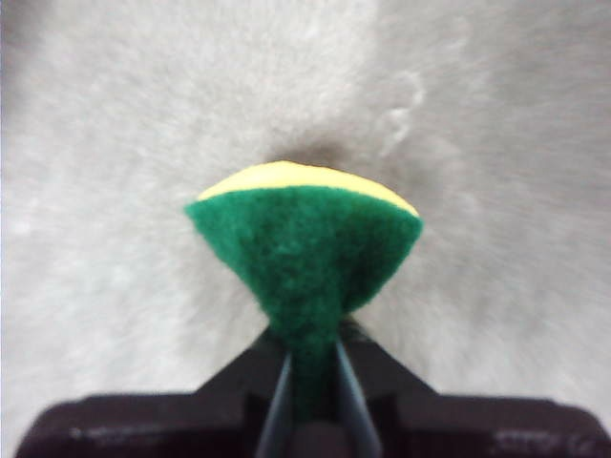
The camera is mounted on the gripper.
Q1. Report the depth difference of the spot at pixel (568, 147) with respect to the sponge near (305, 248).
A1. 4.4 cm

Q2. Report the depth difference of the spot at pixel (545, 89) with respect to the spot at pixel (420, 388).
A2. 5.9 cm

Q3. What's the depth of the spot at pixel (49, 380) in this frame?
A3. 15.6 cm

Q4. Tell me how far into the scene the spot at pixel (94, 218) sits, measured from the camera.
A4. 15.0 cm

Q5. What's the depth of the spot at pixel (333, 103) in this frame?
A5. 14.3 cm

